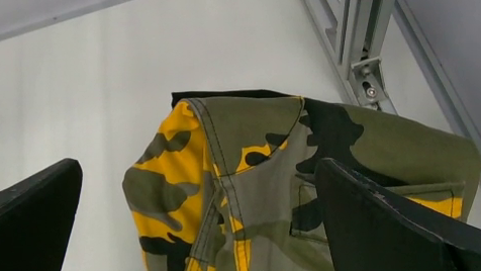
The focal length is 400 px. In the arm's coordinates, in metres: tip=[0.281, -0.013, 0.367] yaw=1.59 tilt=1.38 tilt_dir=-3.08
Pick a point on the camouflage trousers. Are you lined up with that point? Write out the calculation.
Camouflage trousers: at (228, 217)
Spot straight below the gripper: (259, 254)
Gap right in the picture ≈ -0.020 m
Gap up in the picture ≈ 0.023 m
Picture right, in the arm's axes = (cos(yaw), sin(yaw)) = (cos(1.59), sin(1.59)) = (-0.019, 1.000)
Picture up, in the arm's axes = (-sin(yaw), cos(yaw)) = (-1.000, -0.019)
Move = gap right × picture right + gap up × picture up = -0.020 × (-0.019, 1.000) + 0.023 × (-1.000, -0.019) = (-0.023, -0.020) m
Goal = tip + move = (0.281, -0.013) + (-0.023, -0.020) = (0.258, -0.033) m
Distance to move = √((-0.023)² + (-0.020)²) = 0.030 m
Lined up (within 0.02 m)? 0.030 ≥ 0.02, so no
